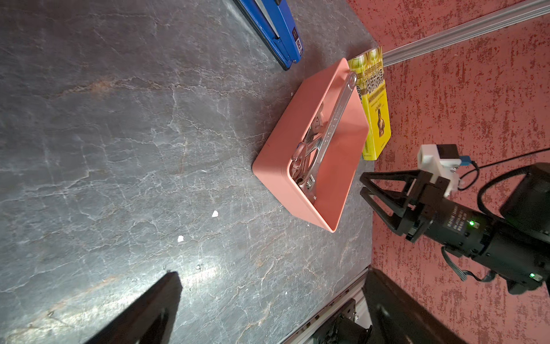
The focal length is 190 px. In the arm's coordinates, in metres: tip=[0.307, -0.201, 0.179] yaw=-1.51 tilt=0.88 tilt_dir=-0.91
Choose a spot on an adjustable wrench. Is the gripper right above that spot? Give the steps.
Adjustable wrench: at (333, 119)
Going straight down, the gripper lands at: (165, 217)
Offset right in the picture ~ 0.218 m
Offset up in the picture ~ 0.120 m
Picture right, in the arm's axes = (cos(yaw), sin(yaw)) = (cos(-1.51), sin(-1.51)) = (0.061, -0.998)
Picture up, in the arm's axes = (-sin(yaw), cos(yaw)) = (0.998, 0.061)
Move = offset right * picture right + offset up * picture up = 0.218 * (0.061, -0.998) + 0.120 * (0.998, 0.061) = (0.133, -0.210) m
New position = tip + move = (0.307, -0.201) + (0.133, -0.210) = (0.440, -0.411) m
Distance to move = sqrt(0.133**2 + (-0.210)**2) = 0.249 m
Lined up (within 0.02 m)? 0.249 >= 0.02, so no
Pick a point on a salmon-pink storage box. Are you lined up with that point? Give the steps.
Salmon-pink storage box: at (276, 154)
Going straight down, the gripper lands at: (165, 217)
Offset right in the picture ~ 0.127 m
Offset up in the picture ~ 0.067 m
Picture right, in the arm's axes = (cos(yaw), sin(yaw)) = (cos(-1.51), sin(-1.51)) = (0.061, -0.998)
Picture up, in the arm's axes = (-sin(yaw), cos(yaw)) = (0.998, 0.061)
Move = offset right * picture right + offset up * picture up = 0.127 * (0.061, -0.998) + 0.067 * (0.998, 0.061) = (0.075, -0.123) m
New position = tip + move = (0.307, -0.201) + (0.075, -0.123) = (0.382, -0.324) m
Distance to move = sqrt(0.075**2 + (-0.123)**2) = 0.144 m
Lined up (within 0.02 m)? 0.144 >= 0.02, so no
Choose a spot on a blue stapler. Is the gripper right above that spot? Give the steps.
Blue stapler: at (274, 26)
Going straight down, the gripper lands at: (165, 217)
Offset right in the picture ~ 0.150 m
Offset up in the picture ~ 0.253 m
Picture right, in the arm's axes = (cos(yaw), sin(yaw)) = (cos(-1.51), sin(-1.51)) = (0.061, -0.998)
Picture up, in the arm's axes = (-sin(yaw), cos(yaw)) = (0.998, 0.061)
Move = offset right * picture right + offset up * picture up = 0.150 * (0.061, -0.998) + 0.253 * (0.998, 0.061) = (0.262, -0.134) m
New position = tip + move = (0.307, -0.201) + (0.262, -0.134) = (0.569, -0.335) m
Distance to move = sqrt(0.262**2 + (-0.134)**2) = 0.294 m
Lined up (within 0.02 m)? 0.294 >= 0.02, so no
